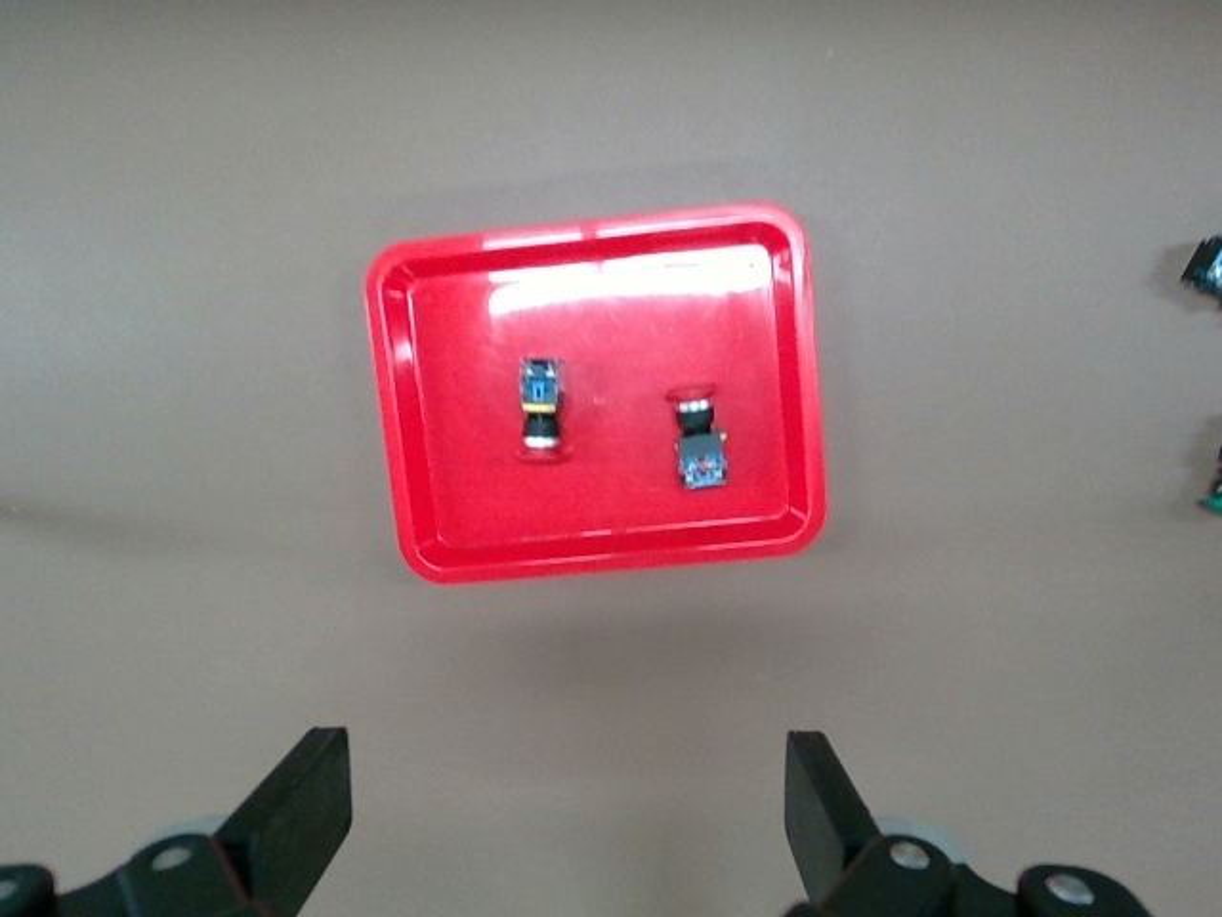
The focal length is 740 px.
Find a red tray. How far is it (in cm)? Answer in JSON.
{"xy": [655, 304], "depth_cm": 57.5}
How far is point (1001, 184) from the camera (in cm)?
55.0
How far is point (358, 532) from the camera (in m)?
0.612
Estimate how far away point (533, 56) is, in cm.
55.4
